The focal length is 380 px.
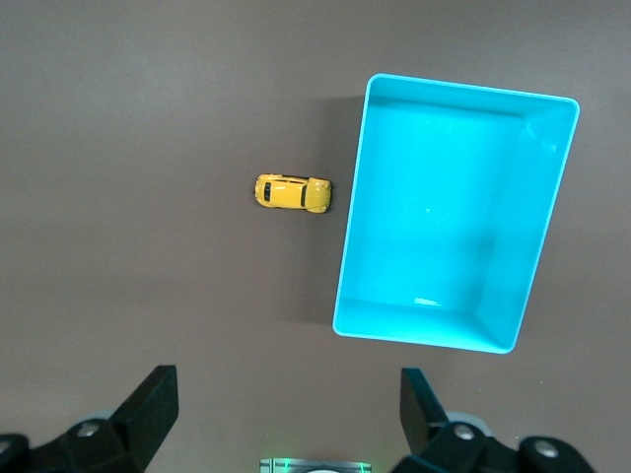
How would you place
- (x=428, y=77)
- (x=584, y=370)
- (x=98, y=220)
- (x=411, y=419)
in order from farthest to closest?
(x=584, y=370) → (x=98, y=220) → (x=428, y=77) → (x=411, y=419)

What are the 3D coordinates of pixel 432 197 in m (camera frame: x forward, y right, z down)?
(0.548, 0.165, -0.058)

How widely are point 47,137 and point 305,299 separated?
0.435m

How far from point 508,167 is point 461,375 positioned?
335 millimetres

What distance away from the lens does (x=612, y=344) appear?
596 mm

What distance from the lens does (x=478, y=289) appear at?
579mm

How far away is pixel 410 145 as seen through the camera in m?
0.531

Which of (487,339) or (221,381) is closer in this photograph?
(487,339)

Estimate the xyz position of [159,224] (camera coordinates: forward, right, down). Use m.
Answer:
(0.562, -0.234, -0.021)

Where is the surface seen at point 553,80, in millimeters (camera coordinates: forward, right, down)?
(505, 315, -211)

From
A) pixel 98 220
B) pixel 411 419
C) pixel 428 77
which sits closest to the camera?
pixel 411 419

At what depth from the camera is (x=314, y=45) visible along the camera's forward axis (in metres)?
0.500

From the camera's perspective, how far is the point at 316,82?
0.512 metres

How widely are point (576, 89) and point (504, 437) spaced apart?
55.5cm

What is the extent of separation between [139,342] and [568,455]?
2.077 feet

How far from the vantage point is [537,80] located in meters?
0.505

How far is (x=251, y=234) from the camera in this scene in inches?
22.23

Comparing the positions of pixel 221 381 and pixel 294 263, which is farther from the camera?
pixel 221 381

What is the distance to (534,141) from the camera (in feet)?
1.601

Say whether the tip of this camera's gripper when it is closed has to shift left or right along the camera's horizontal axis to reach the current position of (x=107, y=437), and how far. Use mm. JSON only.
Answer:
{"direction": "left", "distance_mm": 47}

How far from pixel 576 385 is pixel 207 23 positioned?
0.778 meters

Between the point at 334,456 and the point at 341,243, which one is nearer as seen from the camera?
the point at 341,243

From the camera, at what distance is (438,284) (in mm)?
580

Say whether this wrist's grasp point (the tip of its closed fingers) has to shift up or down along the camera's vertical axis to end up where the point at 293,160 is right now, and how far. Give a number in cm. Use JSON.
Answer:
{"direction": "up", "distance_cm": 17.0}

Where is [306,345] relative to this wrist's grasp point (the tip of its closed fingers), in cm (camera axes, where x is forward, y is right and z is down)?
(44.3, -0.8, 11.1)

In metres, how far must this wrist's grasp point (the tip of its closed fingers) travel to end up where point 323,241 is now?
0.406

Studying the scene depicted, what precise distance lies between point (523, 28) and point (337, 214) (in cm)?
34.3
